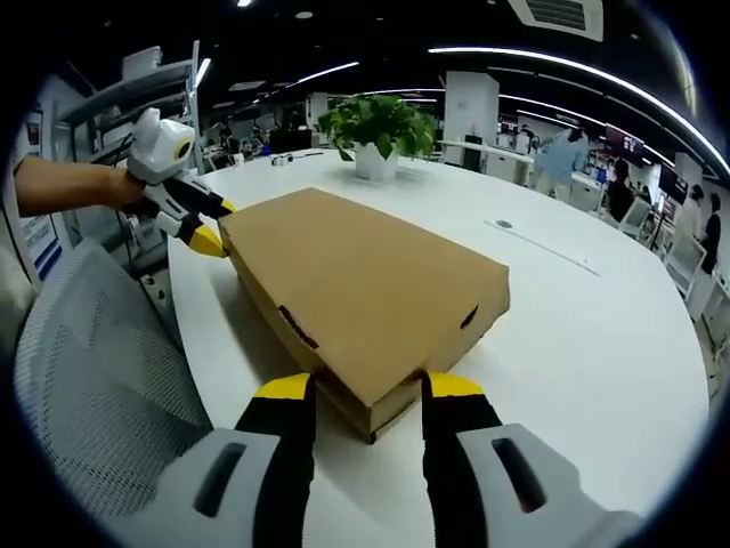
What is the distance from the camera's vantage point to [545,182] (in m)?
1.961

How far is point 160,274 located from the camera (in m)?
1.620

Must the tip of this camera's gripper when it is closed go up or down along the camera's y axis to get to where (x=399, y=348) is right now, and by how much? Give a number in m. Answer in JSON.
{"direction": "up", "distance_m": 0.018}

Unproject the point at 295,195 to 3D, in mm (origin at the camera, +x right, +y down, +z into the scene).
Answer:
(-89, -94, 287)

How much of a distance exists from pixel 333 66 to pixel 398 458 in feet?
20.987

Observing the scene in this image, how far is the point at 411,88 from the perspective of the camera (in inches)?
188.65

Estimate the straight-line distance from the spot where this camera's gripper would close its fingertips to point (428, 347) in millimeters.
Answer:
32

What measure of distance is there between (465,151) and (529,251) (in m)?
4.625

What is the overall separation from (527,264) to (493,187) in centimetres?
54.1

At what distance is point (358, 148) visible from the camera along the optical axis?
0.698m

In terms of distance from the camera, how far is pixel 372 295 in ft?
0.461

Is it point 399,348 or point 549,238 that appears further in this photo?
point 549,238

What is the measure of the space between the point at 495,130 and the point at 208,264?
6.210 m

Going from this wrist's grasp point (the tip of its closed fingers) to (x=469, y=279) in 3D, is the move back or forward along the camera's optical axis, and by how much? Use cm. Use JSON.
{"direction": "forward", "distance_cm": 2.4}

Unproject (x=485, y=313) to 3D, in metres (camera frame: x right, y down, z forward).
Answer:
(0.081, 0.030, 0.148)

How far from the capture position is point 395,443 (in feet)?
0.474

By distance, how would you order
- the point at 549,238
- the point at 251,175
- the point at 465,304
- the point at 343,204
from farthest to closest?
the point at 251,175
the point at 549,238
the point at 343,204
the point at 465,304

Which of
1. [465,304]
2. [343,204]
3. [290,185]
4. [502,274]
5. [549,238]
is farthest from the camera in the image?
[290,185]

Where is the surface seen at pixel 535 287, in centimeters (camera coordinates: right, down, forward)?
(25.0, 2.6, 29.2)

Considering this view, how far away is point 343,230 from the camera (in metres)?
0.210

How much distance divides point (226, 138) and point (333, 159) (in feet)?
16.774

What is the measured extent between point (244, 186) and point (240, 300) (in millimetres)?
679

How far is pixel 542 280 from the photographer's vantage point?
305 mm

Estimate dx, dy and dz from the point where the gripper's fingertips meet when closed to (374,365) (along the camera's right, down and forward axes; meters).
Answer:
(-0.008, -0.013, -0.026)

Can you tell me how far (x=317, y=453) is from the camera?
136mm

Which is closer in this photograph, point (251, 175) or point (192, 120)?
point (251, 175)

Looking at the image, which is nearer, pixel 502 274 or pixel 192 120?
pixel 502 274
